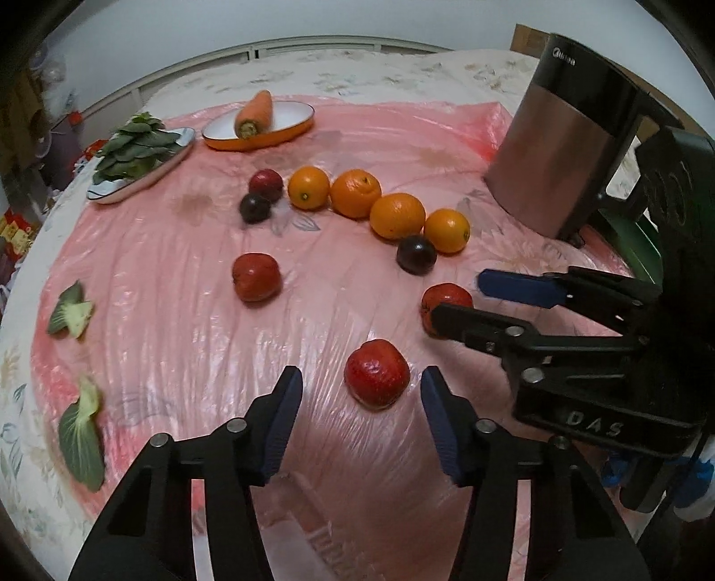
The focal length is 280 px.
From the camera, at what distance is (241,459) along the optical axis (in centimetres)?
6.6

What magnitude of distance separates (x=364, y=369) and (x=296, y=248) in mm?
115

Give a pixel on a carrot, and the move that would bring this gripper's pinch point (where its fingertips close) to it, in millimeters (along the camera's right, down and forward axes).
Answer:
(256,112), offset (-131, -277, 143)

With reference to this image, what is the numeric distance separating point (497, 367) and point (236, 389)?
0.161 m

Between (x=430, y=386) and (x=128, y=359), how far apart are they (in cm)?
18.9

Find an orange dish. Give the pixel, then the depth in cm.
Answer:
(277, 136), 29.5 cm

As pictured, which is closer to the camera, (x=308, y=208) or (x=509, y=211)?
(x=308, y=208)

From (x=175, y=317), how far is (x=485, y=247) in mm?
250

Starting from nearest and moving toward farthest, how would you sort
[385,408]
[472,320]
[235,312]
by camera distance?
[472,320]
[385,408]
[235,312]

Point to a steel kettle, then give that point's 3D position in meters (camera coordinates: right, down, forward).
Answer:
(559, 157), at (0.209, -0.151, 0.199)

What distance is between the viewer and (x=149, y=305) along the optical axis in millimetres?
157

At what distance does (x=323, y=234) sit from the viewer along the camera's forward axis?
21.4 centimetres

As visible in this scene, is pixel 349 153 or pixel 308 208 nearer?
pixel 308 208

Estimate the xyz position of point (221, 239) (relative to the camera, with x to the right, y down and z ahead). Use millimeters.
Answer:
(-110, -49, 197)

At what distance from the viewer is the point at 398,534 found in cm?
10.3

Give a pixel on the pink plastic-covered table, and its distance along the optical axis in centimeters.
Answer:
[179, 233], 19.5 centimeters

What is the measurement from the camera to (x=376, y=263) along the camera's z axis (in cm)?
20.0

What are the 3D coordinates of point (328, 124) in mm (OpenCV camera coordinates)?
(-45, -259, 340)

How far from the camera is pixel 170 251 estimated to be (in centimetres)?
18.4

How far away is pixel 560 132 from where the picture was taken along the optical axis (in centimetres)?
18.1

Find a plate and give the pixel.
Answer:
(112,195)

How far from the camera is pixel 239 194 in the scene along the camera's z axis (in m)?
0.232
